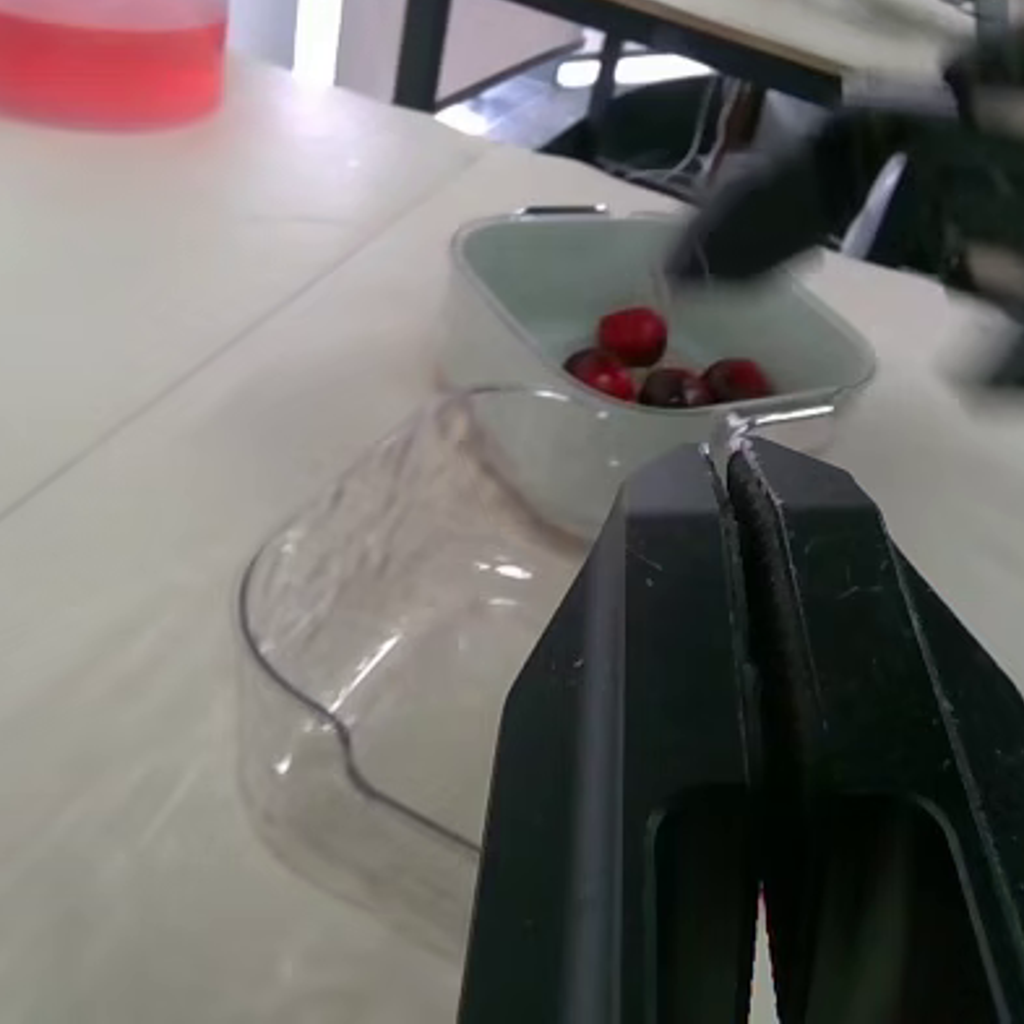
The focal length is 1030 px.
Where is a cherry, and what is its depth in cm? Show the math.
Position in the image: (634, 332)
Edge pixels: (597, 337), (665, 337)
Span in the image = 665 − 597 = 68 px
True span ≈ 3.0 cm
Depth = focal length × true span ÷ span in the image = 1030 × 3.0 ÷ 68 = 45.4 cm
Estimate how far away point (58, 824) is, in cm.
25.4
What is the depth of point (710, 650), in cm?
6.4
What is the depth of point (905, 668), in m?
0.064
